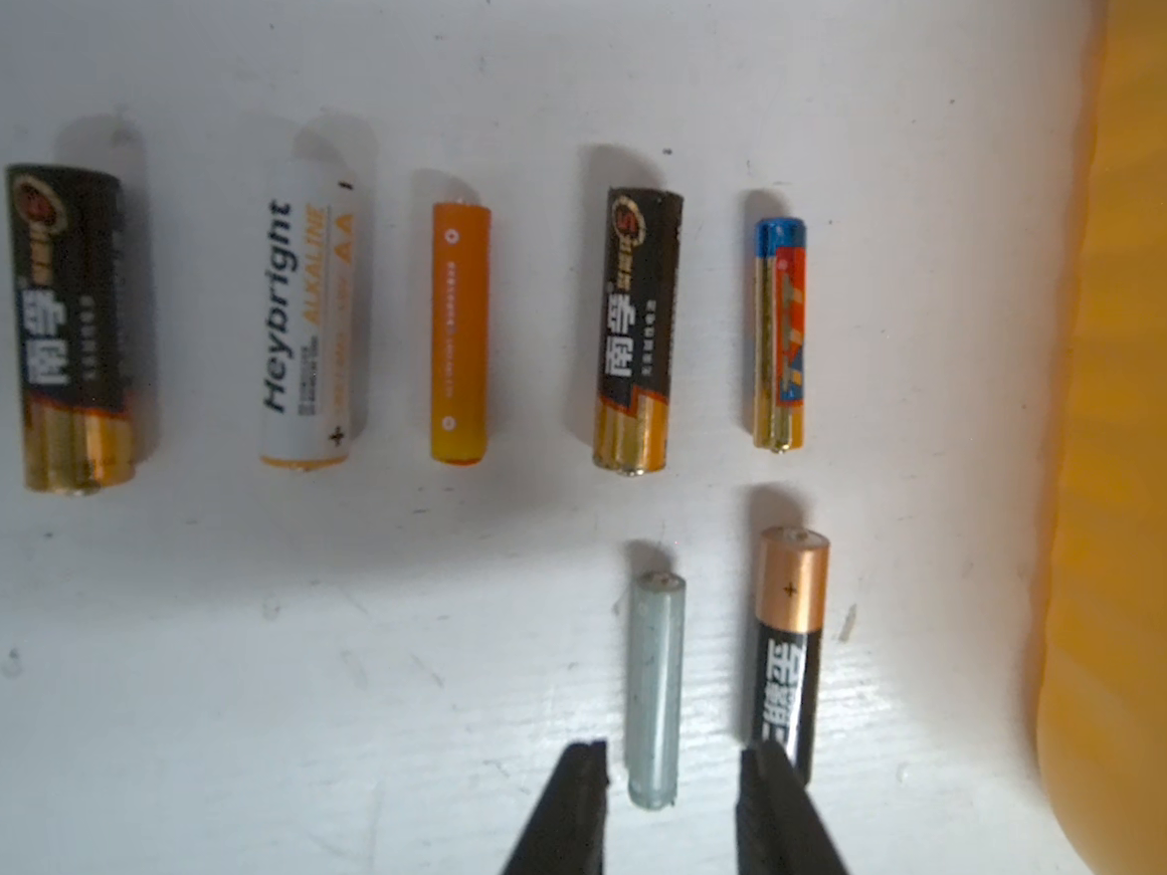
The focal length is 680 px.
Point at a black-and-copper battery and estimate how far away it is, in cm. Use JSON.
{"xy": [67, 224], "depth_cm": 10.5}
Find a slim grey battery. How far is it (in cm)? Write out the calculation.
Pixel: (657, 613)
Edges: (648, 809), (659, 572)
Size in pixels = sqrt((659 - 648)**2 + (809 - 572)**2) = 237 px
Physical size ~ 4.7 cm
Depth = focal length * physical size / size in pixels = 680 * 4.7 / 237 = 13.5 cm
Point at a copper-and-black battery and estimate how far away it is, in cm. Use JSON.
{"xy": [791, 571], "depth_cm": 13.1}
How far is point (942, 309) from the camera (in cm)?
14.4
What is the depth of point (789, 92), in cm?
13.4
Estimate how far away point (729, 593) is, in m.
0.14
